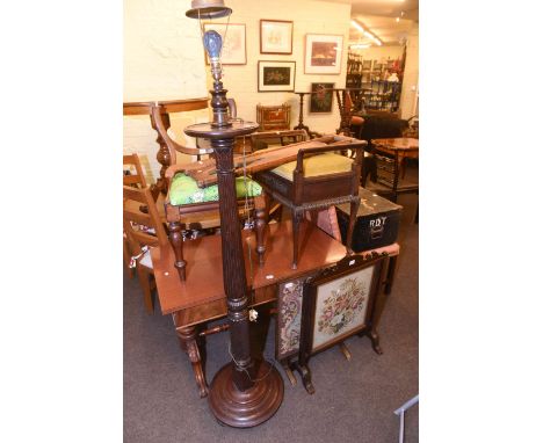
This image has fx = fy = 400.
estimated width of the wooden chair @ (202,207)	0.44 m
the wooden chair @ (202,207) major axis length	0.85 m
true length of the lamp column @ (244,373)	1.58 m
